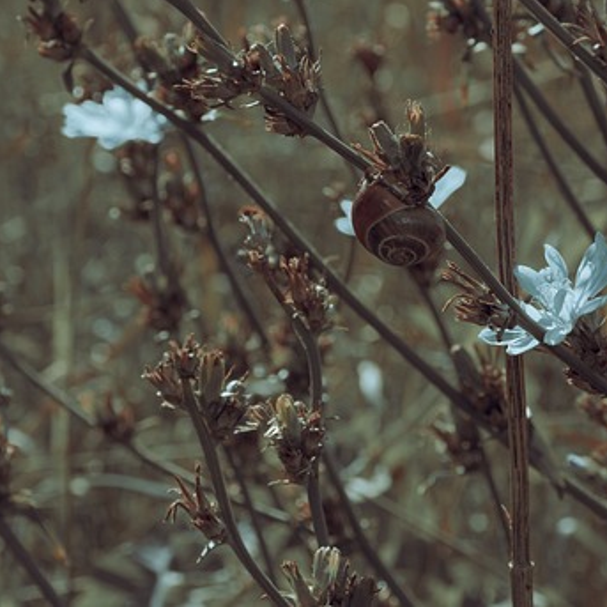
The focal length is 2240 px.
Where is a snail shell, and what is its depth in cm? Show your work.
Position in the image: (397, 227)
Edge pixels: (353, 204), (439, 252)
Apparent size = sqrt((439 - 353)^2 + (252 - 204)^2) = 98 px
True size ≈ 2.0 cm
Distance = focal length * true size / apparent size = 2240 * 2.0 / 98 = 45.7 cm
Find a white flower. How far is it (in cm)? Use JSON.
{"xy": [561, 296], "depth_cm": 46.7}
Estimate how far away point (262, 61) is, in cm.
45.7
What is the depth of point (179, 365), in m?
0.480
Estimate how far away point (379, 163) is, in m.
0.450
